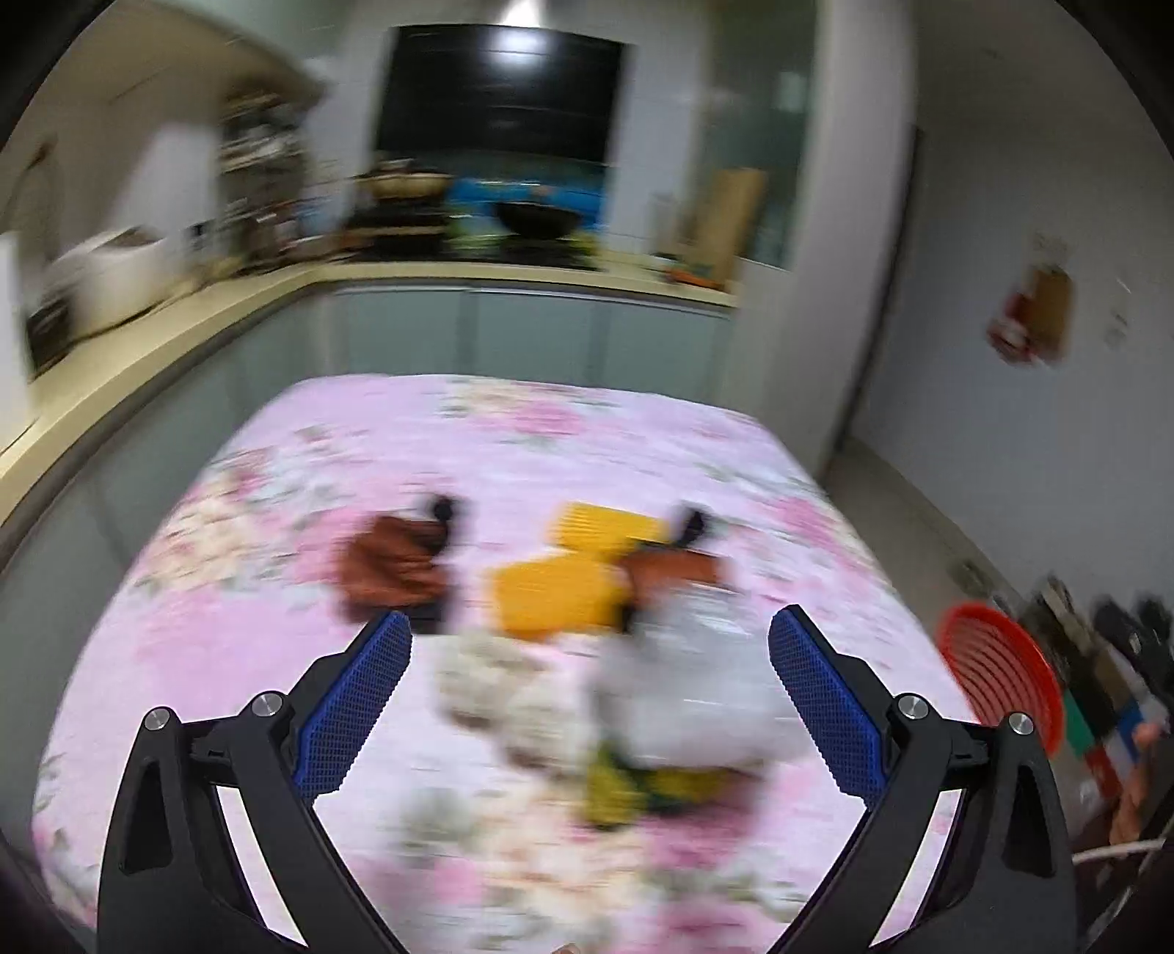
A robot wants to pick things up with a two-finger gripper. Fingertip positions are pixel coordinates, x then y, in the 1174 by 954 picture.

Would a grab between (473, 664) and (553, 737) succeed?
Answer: No

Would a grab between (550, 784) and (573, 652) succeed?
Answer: No

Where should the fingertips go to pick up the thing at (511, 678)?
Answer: [[470, 749], [536, 652]]

